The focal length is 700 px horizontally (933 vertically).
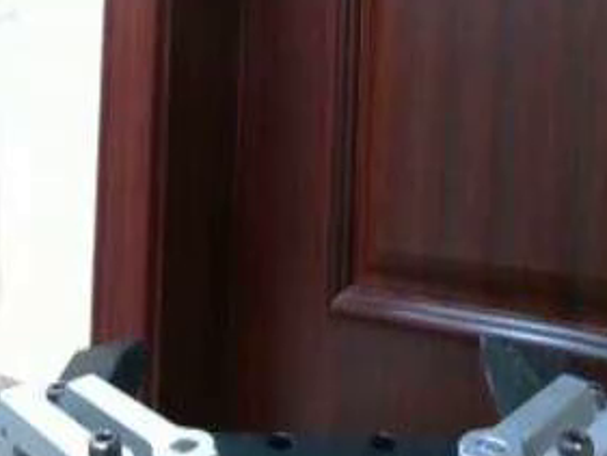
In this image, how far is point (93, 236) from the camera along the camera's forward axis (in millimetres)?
650

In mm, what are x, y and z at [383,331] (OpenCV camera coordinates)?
(67, 64, 610)

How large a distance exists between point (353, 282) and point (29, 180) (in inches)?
14.69

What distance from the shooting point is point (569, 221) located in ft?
1.71

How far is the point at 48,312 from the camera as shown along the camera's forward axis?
72.9 centimetres

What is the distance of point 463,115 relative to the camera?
56.7 centimetres

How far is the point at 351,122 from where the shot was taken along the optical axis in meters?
0.63

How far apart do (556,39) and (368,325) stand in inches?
9.23

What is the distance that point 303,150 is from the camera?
2.155 ft

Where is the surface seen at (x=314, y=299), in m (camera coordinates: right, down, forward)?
(0.009, 0.046, 0.651)

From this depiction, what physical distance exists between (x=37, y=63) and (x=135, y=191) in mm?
220

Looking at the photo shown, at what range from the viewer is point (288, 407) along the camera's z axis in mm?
666

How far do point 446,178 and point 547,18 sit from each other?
0.401 feet

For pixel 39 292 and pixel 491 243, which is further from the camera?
pixel 39 292

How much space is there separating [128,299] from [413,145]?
0.27 m

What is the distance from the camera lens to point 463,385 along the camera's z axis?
1.866 feet

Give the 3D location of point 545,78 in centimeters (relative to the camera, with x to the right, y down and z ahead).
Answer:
(18.2, -8.6, 52.9)

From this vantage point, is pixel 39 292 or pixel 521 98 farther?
pixel 39 292

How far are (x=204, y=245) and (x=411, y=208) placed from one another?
0.20m

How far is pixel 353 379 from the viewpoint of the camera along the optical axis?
626mm
